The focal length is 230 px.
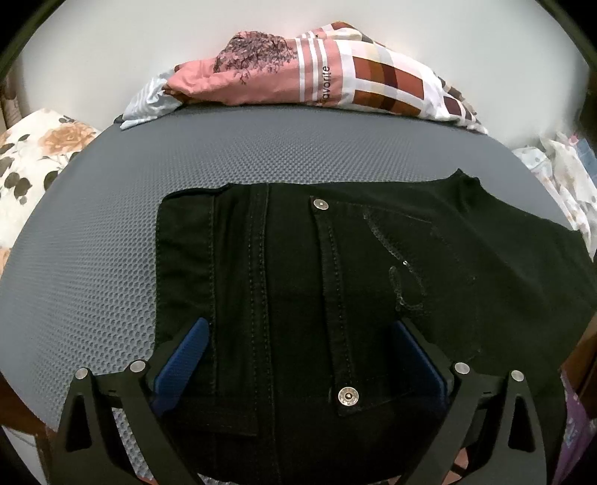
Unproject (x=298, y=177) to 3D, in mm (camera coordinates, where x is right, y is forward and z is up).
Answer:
(-1, 216, 72)

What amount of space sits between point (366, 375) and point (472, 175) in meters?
0.338

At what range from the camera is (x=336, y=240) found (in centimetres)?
14.7

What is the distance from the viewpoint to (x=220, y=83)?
300 millimetres

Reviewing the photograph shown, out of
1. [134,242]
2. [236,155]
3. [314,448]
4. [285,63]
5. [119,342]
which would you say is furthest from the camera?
[285,63]

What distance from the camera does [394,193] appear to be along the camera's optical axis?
19.1cm

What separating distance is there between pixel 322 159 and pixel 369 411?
0.236 m

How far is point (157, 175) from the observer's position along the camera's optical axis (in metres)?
0.217

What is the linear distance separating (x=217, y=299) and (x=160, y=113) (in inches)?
17.54

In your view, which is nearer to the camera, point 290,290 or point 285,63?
point 290,290

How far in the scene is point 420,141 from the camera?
30.9 centimetres

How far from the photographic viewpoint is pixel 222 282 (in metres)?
0.126

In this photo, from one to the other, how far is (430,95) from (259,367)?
54.4 cm

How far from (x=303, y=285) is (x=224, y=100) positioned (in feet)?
1.272

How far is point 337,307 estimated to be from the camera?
12.2 cm

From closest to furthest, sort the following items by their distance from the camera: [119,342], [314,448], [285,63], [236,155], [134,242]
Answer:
[314,448]
[119,342]
[134,242]
[236,155]
[285,63]

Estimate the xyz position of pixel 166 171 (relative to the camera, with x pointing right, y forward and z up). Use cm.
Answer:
(-15.4, 22.1, 9.2)

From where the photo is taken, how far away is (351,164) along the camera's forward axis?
0.237 metres

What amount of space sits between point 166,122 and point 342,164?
1.113ft

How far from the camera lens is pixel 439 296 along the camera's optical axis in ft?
0.430

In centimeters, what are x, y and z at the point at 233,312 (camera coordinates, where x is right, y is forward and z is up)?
(-3.6, 11.7, -3.3)

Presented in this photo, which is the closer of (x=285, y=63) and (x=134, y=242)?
(x=134, y=242)

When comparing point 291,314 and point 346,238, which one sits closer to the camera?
point 291,314
